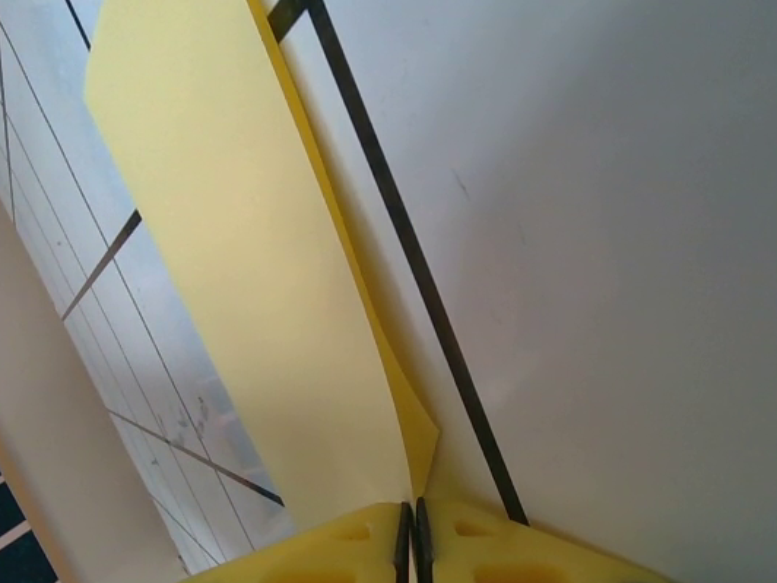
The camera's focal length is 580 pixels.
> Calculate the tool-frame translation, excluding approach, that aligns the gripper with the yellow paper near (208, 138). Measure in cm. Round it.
4 centimeters to the left, then 5 centimeters up.
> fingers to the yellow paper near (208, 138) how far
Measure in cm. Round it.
8 centimeters.
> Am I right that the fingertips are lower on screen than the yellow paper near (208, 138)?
Yes.
